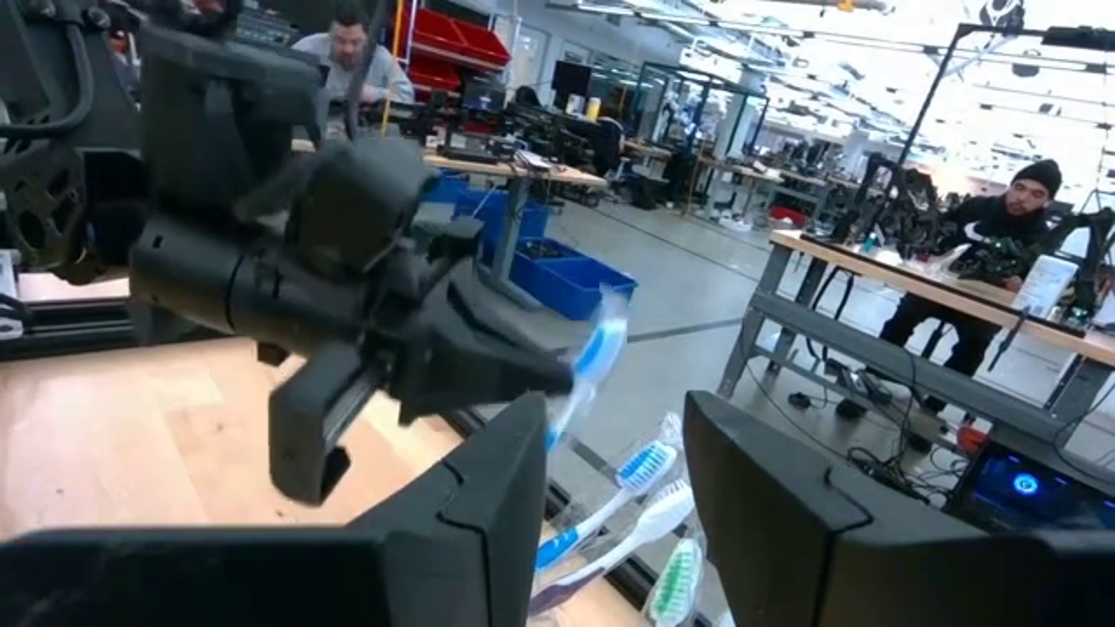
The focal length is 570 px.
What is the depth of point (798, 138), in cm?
532.3
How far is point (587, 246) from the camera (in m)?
4.445
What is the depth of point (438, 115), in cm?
253.6
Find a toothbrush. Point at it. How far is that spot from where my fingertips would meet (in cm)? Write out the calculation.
Where the fingertips would meet: pixel (614, 411), depth ≈ 10.9 cm
Toothbrush: pixel (640, 472), depth ≈ 26.6 cm
Ahead = object depth - fingertip depth = 26.6 - 10.9 = 15.7 cm
Right of the fingertips ≈ 2.7 cm
Down from the fingertips ≈ 5.6 cm
Total distance = √(ahead² + right² + down²) = √(15.7² + 2.7² + 5.6²) = 16.9 cm
